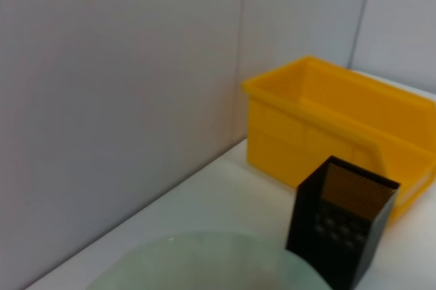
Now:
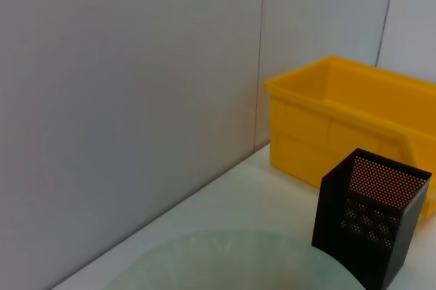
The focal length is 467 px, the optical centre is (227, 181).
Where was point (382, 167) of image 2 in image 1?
[355, 174]
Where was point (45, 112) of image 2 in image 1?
[27, 116]
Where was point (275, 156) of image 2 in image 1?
[252, 155]
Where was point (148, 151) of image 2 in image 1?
[128, 151]
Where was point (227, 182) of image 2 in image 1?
[204, 180]
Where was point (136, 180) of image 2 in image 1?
[115, 180]
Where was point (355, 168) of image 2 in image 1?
[329, 174]
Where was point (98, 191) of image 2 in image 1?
[78, 191]
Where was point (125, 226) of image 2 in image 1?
[104, 224]
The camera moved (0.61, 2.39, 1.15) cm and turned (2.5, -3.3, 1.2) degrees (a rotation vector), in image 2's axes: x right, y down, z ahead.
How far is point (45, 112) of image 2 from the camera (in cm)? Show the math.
Match in image 1: (27, 116)
Lens distortion: small
Without the rotation = (27, 116) rotated by (-2.5, 3.3, -1.2) degrees = (58, 142)
Parallax in y = 142 - 112 = 30 px
Pixels from centre = 142 - 181 = -39 px
Depth = (focal length · move down - pixels from centre · move ahead) / parallax = (467 · 2.39 - (-39) · 1.15) / 30 = (1116.13 - (-44.85)) / 30 = 1160.98 / 30 = 38.7 cm
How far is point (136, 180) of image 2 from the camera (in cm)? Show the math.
Match in image 1: (115, 180)
Lens distortion: small
Without the rotation = (115, 180) rotated by (-2.5, 3.3, -1.2) degrees = (143, 202)
Parallax in y = 202 - 180 = 22 px
Pixels from centre = 202 - 181 = 21 px
Depth = (focal length · move down - pixels from centre · move ahead) / parallax = (467 · 2.39 - 21 · 1.15) / 22 = (1116.13 - 24.15) / 22 = 1091.98 / 22 = 49.6 cm
